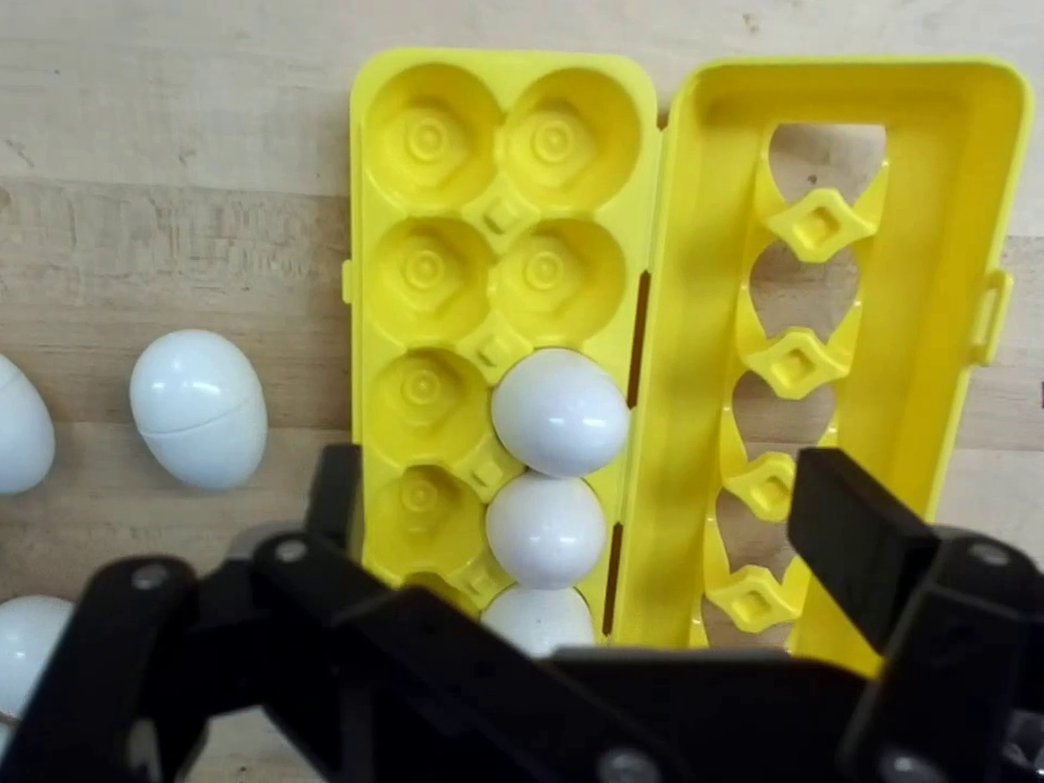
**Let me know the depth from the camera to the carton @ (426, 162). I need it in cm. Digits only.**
29.1

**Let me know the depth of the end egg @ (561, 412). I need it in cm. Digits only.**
27.5

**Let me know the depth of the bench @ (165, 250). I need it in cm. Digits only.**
29.7

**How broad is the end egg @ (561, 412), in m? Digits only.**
0.048

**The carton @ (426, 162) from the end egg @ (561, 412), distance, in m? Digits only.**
0.104

